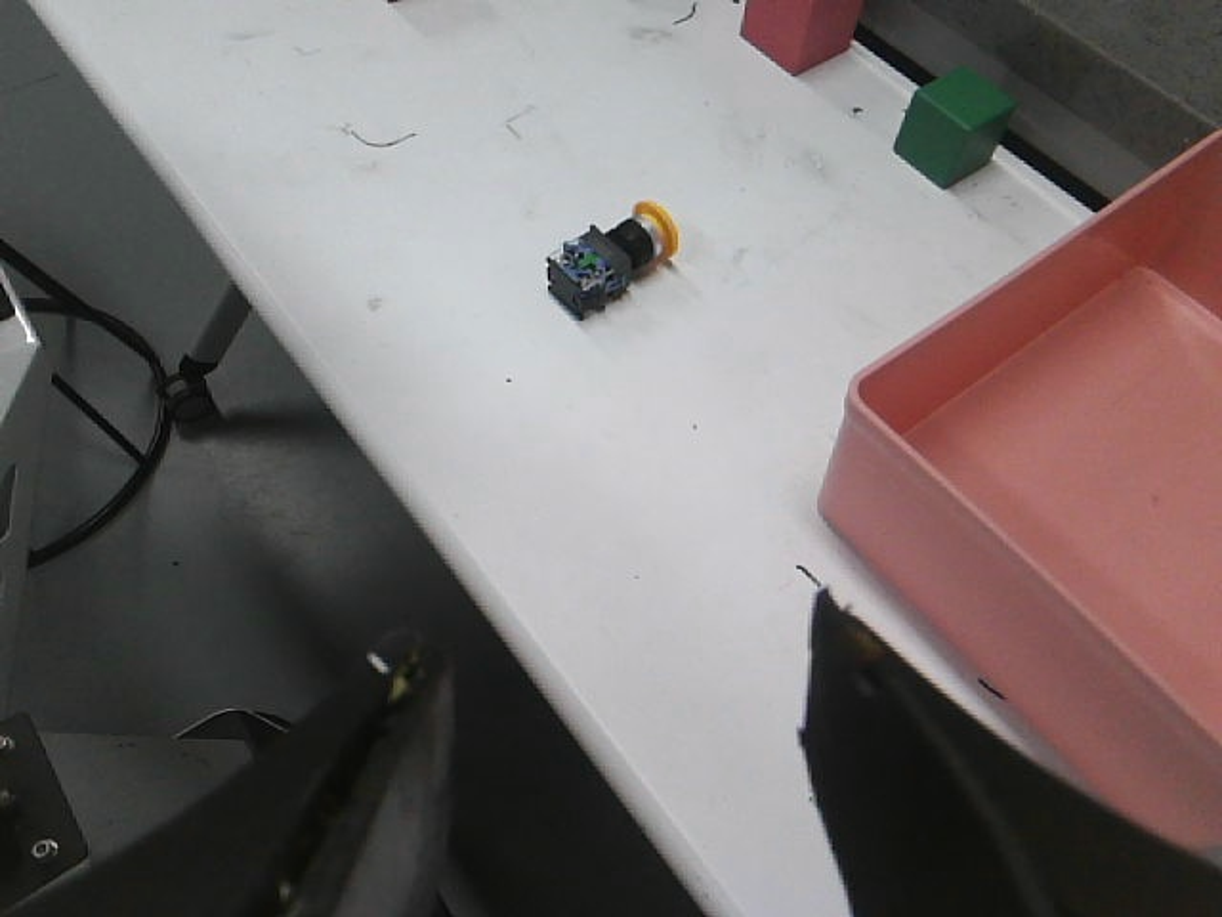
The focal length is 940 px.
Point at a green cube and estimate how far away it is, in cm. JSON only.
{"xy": [957, 119], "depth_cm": 58.8}
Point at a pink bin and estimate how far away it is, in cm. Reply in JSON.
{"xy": [1024, 472], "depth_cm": 50.1}
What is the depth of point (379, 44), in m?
0.668
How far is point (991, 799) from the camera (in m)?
0.073
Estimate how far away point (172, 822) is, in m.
0.074
